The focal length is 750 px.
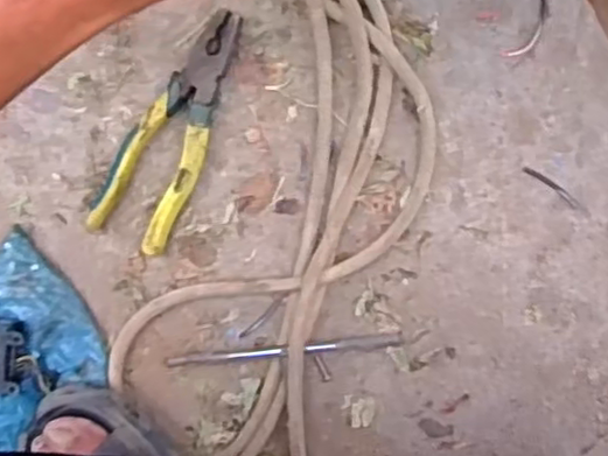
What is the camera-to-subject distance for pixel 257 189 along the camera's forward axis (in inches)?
23.51

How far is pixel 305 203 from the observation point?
59.2 centimetres

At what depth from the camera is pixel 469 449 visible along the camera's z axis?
59.0cm

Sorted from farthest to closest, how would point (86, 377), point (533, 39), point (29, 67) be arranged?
point (86, 377)
point (533, 39)
point (29, 67)

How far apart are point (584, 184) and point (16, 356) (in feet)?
1.49

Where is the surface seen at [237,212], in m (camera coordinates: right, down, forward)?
(-0.051, -0.012, 0.598)

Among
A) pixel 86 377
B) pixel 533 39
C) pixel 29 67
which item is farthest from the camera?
pixel 86 377

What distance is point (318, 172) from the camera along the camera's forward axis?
1.920ft

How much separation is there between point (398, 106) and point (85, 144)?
9.77 inches

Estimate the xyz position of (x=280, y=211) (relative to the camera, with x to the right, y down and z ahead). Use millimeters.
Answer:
(-18, -13, 594)

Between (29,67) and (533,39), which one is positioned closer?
(29,67)

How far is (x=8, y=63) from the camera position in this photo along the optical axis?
266 millimetres

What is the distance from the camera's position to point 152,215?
0.60 meters

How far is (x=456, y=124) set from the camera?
22.44 inches

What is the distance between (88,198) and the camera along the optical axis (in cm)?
61.9

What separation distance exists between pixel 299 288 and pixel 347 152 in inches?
4.37

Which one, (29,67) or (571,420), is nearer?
(29,67)

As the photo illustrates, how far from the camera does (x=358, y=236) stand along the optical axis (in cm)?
58.8

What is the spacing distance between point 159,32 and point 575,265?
1.222 feet

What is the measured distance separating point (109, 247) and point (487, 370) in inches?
12.51

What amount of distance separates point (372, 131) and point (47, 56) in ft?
1.09

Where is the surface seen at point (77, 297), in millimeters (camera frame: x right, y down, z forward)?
(-179, 56, 622)

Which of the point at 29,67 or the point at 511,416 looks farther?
the point at 511,416
